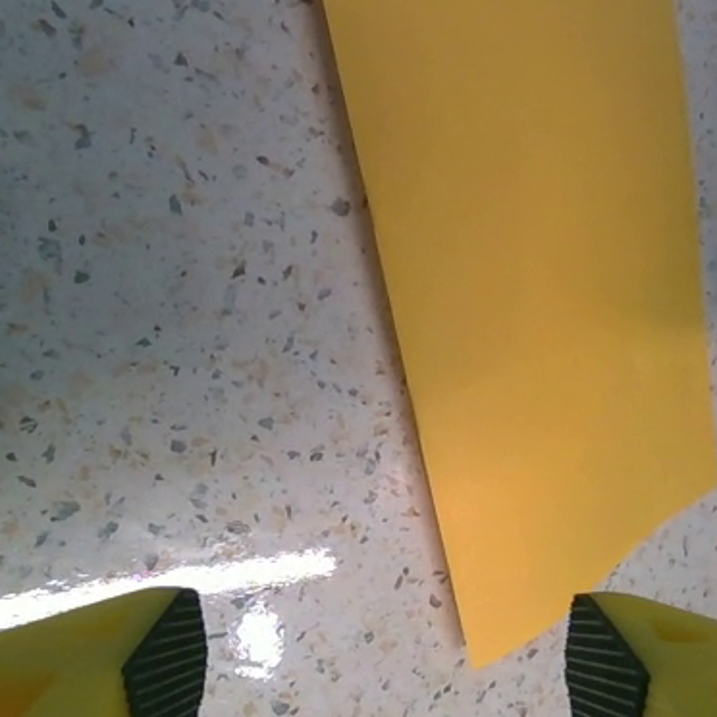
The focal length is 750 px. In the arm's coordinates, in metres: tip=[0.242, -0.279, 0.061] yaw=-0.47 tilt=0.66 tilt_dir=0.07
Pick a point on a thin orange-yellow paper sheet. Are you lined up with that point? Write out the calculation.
Thin orange-yellow paper sheet: at (502, 22)
Going straight down, the gripper lands at: (231, 505)
Offset right in the image ≈ 0.060 m
Offset up in the image ≈ 0.091 m
Image right, in the arm's axes = (cos(yaw), sin(yaw)) = (cos(-0.47), sin(-0.47)) = (0.892, -0.453)
Image up, in the arm's axes = (-sin(yaw), cos(yaw)) = (0.453, 0.892)
Move = offset right × image right + offset up × image up = 0.060 × (0.892, -0.453) + 0.091 × (0.453, 0.892) = (0.095, 0.054) m
Goal = tip + move = (0.242, -0.279) + (0.095, 0.054) = (0.337, -0.225) m
Distance to move = √(0.095² + 0.054²) = 0.109 m
Lined up (within 0.02 m)? 0.109 ≥ 0.02, so no
